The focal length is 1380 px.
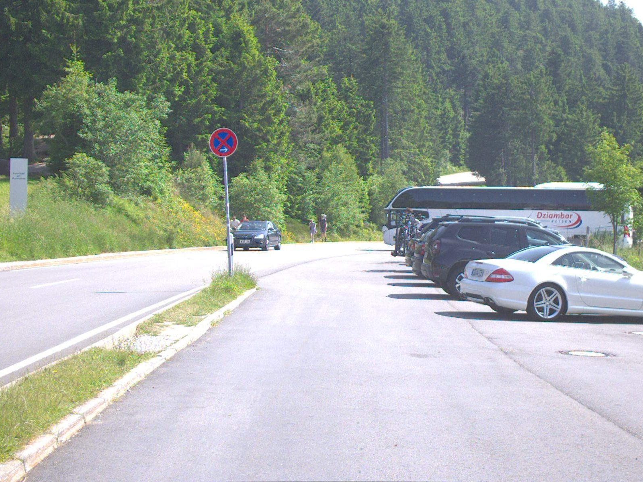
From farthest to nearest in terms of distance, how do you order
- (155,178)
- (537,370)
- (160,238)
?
(155,178), (160,238), (537,370)

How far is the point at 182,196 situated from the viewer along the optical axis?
78134mm

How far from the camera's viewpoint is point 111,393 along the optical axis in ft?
37.7

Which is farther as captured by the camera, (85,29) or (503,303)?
(85,29)

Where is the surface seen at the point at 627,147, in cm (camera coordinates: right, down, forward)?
(975, -297, 4393)

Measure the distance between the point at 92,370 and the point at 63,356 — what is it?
7.08ft

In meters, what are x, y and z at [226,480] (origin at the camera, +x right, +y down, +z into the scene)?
(-0.57, 1.43, 8.26)

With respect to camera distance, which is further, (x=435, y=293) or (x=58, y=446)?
(x=435, y=293)

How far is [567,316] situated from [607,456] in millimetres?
14246

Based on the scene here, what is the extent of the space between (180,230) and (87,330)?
5144 cm

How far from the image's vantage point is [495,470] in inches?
339

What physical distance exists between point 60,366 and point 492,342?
21.7 ft

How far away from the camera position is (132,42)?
260ft

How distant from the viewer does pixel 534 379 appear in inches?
561

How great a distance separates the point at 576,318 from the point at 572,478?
16.4 m

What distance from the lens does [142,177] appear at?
72.6m

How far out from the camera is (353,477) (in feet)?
27.4

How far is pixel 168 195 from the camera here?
76.3 meters

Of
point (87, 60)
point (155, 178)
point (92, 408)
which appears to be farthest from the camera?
point (87, 60)

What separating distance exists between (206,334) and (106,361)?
4413 mm

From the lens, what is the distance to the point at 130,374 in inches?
506

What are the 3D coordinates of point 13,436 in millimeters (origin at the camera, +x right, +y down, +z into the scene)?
(-1918, 1215, 8598)

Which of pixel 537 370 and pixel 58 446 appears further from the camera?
pixel 537 370
